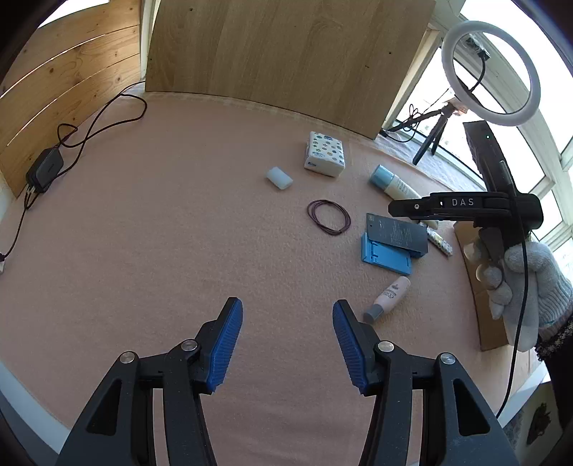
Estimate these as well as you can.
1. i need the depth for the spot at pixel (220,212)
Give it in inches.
9.0 inches
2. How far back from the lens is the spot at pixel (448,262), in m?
0.291 metres
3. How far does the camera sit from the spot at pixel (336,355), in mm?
181 millimetres
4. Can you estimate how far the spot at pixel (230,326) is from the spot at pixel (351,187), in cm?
27.2 centimetres
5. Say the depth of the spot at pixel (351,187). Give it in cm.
30.9 centimetres
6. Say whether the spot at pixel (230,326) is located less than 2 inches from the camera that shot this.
no
